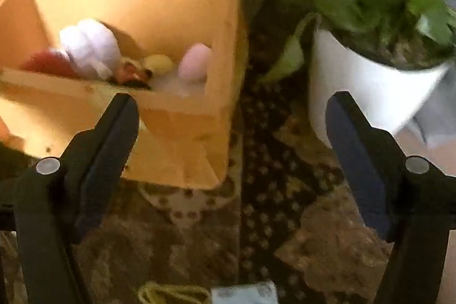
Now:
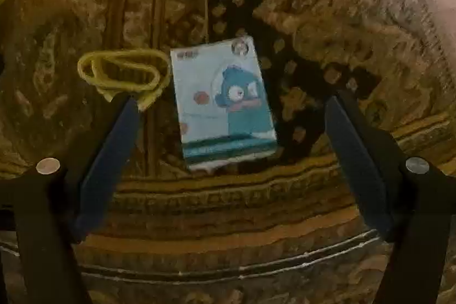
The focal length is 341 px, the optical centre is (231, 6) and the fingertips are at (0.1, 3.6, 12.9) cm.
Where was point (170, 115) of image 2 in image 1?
out of view
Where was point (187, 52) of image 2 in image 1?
[225, 291]
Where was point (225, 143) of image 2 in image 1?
out of view
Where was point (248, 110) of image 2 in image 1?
out of view
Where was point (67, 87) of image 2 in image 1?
[121, 295]
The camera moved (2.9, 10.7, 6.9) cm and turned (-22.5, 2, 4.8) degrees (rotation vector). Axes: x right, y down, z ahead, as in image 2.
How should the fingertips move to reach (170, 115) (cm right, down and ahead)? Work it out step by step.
Same point in image 1: out of view, so can't triangulate
Depth by eye ≈ 21.1 cm
Right of the camera ≈ -4.0 cm
Down from the camera ≈ 7.1 cm
From the fingertips = (right, down, depth) - fingertips = (-4.0, 7.1, 21.1) - (0.1, 3.6, 12.9) = (-4.1, 3.5, 8.2) cm
If I closed now, would that point be between the fingertips? no
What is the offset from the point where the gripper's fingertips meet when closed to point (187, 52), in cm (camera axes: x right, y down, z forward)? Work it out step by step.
Same point in image 1: (225, 291)
Lens distortion: too large to triangulate
Depth by eye ≈ 20.5 cm
Right of the camera = (x - centre x) × depth / focal length = (187 - 231) × 20.5 / 341 = -2.6 cm
Down from the camera = (y - centre y) × depth / focal length = (52 - 6) × 20.5 / 341 = 2.8 cm
From the fingertips = (right, down, depth) - fingertips = (-2.6, 2.8, 20.5) - (0.1, 3.6, 12.9) = (-2.7, -0.8, 7.6) cm
If I closed now, would that point be between the fingertips? no
